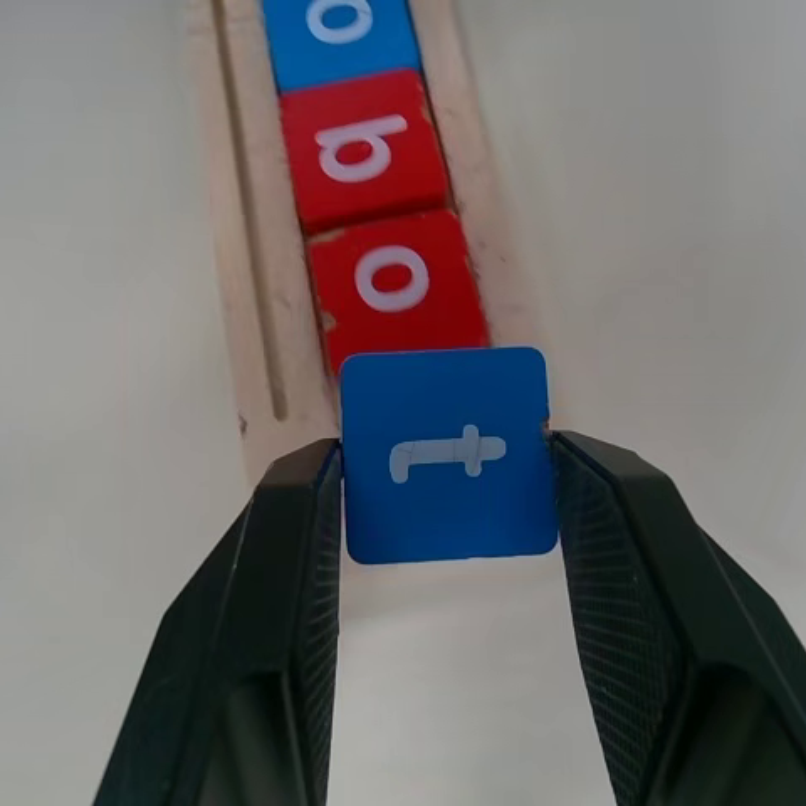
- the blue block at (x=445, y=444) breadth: 1 inch.
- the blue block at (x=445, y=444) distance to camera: 4 inches.
